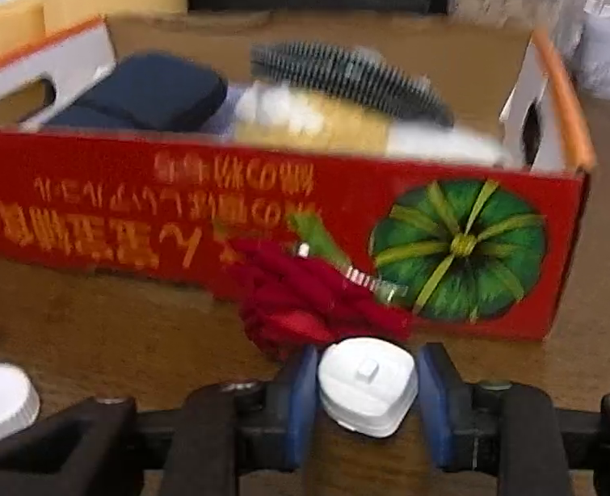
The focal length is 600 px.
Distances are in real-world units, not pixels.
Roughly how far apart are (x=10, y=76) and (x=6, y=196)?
0.14 metres

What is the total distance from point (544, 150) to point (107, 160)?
0.18 meters

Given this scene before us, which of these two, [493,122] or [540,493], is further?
[493,122]

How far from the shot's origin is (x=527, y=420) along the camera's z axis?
8.4 centimetres

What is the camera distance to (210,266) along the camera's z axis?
229mm

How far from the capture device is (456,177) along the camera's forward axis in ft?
0.59

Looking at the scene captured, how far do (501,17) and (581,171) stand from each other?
13.86 inches

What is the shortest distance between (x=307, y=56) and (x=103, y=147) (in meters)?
0.08

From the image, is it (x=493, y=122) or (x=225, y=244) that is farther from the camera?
(x=493, y=122)

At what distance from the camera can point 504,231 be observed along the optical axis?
18.4 centimetres

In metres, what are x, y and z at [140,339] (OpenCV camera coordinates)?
(-0.063, 0.035, 0.221)

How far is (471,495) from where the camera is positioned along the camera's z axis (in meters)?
0.16

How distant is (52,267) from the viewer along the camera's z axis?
0.854 ft

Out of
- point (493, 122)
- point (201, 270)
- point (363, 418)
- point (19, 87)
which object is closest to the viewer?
point (363, 418)

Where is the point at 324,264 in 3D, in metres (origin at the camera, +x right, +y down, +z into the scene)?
(0.005, 0.005, 0.172)

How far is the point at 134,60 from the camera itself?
12.81 inches

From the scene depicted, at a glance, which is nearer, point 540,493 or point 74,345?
point 540,493

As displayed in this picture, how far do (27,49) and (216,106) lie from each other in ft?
0.49

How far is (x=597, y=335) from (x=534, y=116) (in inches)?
4.85

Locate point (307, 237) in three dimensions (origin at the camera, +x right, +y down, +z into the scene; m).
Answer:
(0.001, -0.003, 0.184)

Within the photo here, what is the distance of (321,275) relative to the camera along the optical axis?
0.563 feet

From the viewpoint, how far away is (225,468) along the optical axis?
0.07 metres

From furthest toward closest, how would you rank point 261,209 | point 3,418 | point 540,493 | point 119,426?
point 261,209 > point 3,418 > point 119,426 > point 540,493
